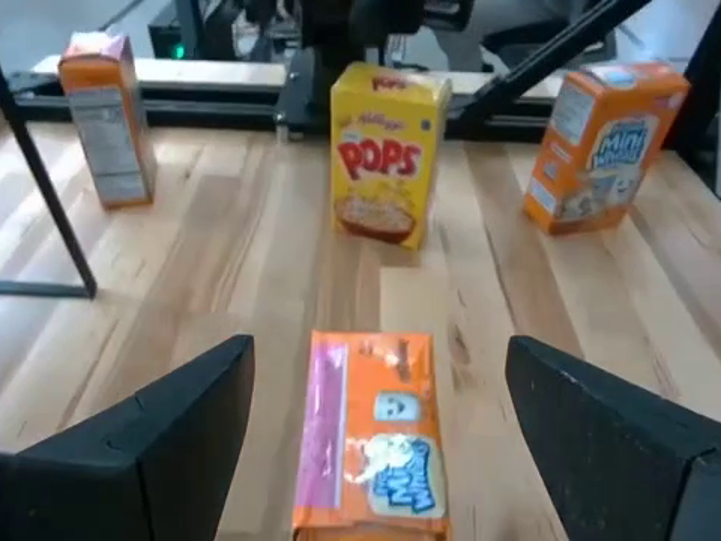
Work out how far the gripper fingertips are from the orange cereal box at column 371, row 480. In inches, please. 1.7
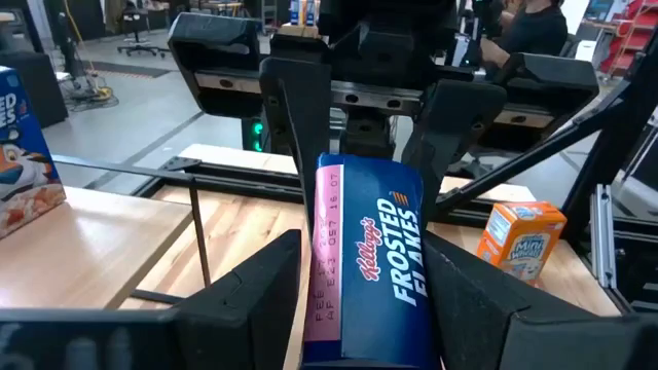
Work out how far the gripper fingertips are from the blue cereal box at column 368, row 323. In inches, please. 1.2
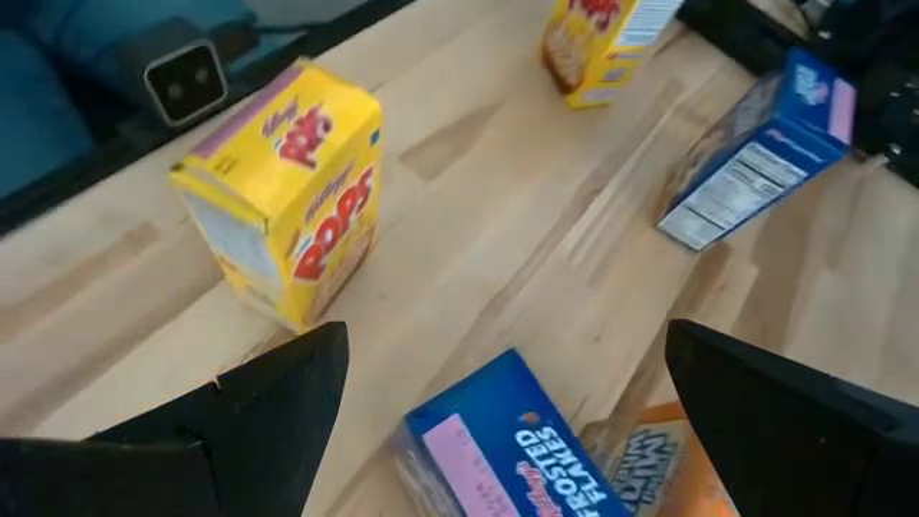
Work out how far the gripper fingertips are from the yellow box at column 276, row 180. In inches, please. 3.9
